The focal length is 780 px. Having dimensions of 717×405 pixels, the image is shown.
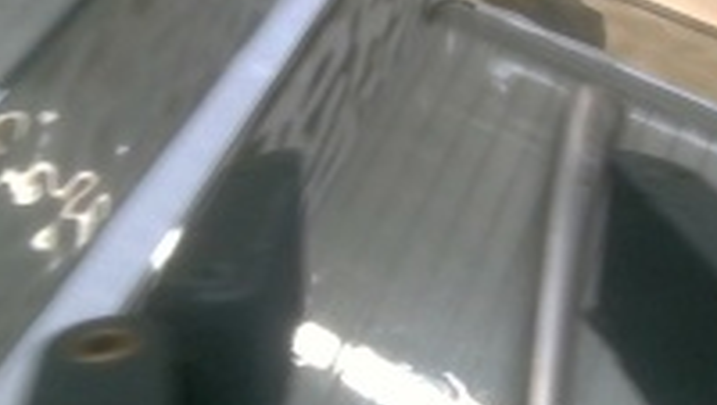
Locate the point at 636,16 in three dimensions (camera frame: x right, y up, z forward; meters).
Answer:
(0.085, 0.057, 0.231)

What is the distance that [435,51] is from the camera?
0.827 feet

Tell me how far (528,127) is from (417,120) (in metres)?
0.035

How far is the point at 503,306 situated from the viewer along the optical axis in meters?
0.222

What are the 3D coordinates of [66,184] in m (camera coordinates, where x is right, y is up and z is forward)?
(-0.072, 0.005, 0.196)

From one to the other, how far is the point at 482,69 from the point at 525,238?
2.30 inches

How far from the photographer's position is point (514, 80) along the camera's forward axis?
0.250 metres

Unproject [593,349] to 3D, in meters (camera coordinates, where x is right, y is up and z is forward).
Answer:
(0.065, -0.040, 0.215)

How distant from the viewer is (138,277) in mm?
221

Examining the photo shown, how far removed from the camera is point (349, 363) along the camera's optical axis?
0.702 feet

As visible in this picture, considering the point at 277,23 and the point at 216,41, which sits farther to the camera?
the point at 277,23

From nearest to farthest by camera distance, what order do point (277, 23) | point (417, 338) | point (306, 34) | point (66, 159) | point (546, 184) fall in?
point (306, 34) → point (66, 159) → point (417, 338) → point (546, 184) → point (277, 23)

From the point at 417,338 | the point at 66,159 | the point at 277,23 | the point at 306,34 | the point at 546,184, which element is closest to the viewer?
the point at 306,34

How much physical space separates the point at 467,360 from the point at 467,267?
0.088ft

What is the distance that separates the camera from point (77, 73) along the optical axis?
0.178 m

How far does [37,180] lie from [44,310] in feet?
0.154

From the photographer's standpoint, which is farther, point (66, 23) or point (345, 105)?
point (345, 105)

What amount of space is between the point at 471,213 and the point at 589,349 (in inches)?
2.00

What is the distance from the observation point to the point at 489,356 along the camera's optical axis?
0.216 m

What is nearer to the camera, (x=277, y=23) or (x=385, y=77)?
(x=385, y=77)

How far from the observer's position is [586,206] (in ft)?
0.768

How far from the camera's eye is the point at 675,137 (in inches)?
9.57
